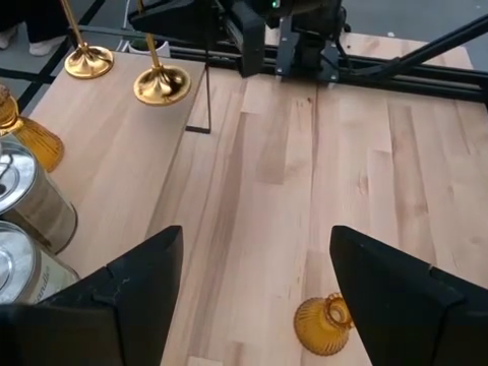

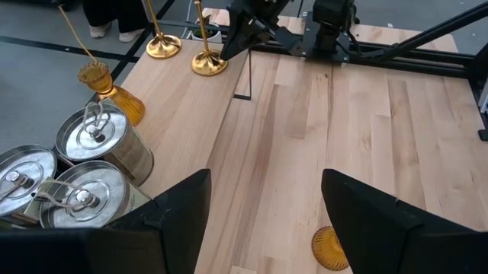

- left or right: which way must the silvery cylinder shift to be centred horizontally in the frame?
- Right
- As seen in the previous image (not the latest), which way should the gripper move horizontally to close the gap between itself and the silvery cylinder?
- Left
